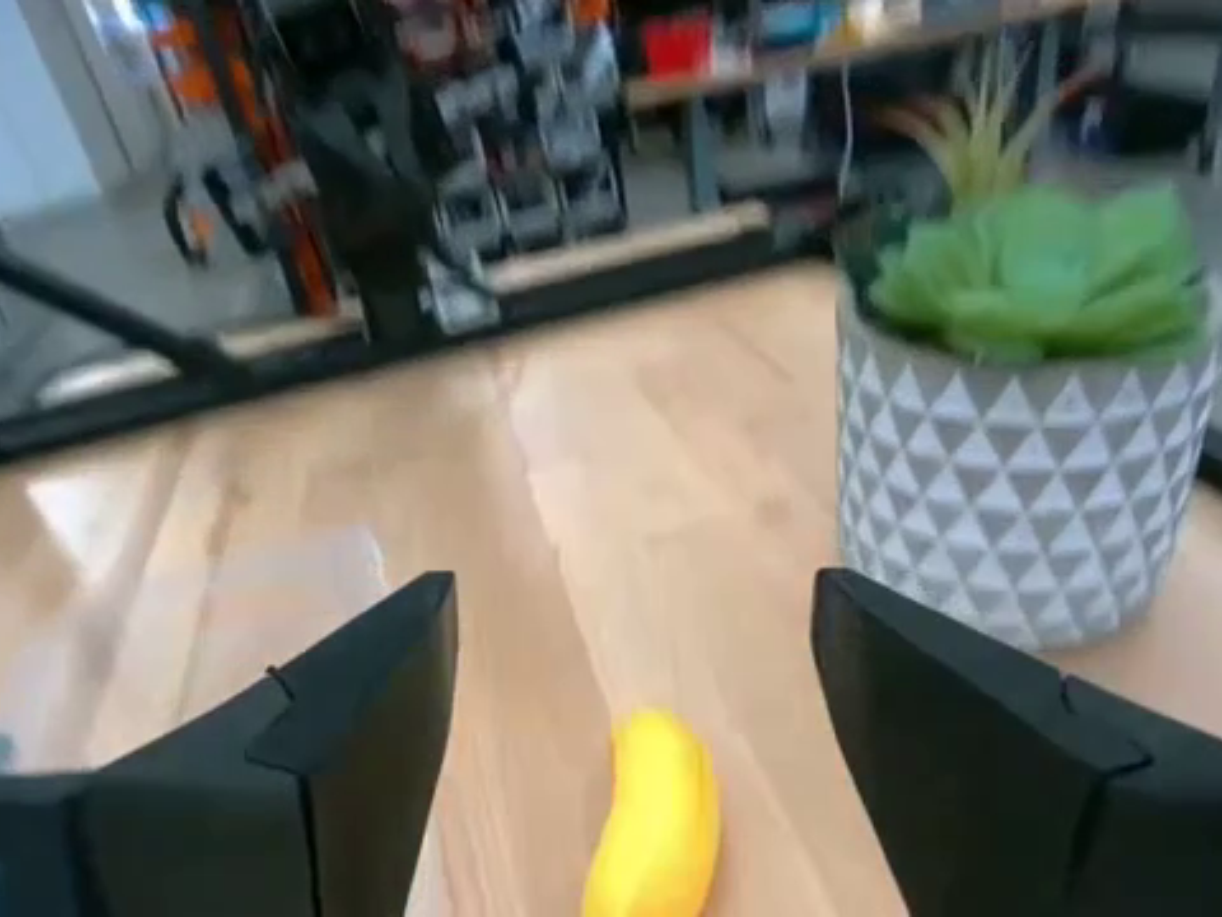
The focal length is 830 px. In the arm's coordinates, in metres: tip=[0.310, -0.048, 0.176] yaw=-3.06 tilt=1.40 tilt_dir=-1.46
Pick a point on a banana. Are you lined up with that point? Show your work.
Banana: at (658, 811)
Going straight down, the gripper lands: below the image
Gap right in the image ≈ -0.009 m
Gap up in the image ≈ 0.085 m
Image right, in the arm's axes = (cos(yaw), sin(yaw)) = (cos(-3.06), sin(-3.06)) = (-0.997, -0.082)
Image up, in the arm's axes = (-sin(yaw), cos(yaw)) = (0.082, -0.997)
Move = gap right × image right + gap up × image up = -0.009 × (-0.997, -0.082) + 0.085 × (0.082, -0.997) = (0.016, -0.084) m
Target = tip + move = (0.310, -0.048) + (0.016, -0.084) = (0.326, -0.132) m
Distance to move = √(0.016² + (-0.084)²) = 0.086 m
Lined up (within 0.02 m)? 0.086 ≥ 0.02, so no
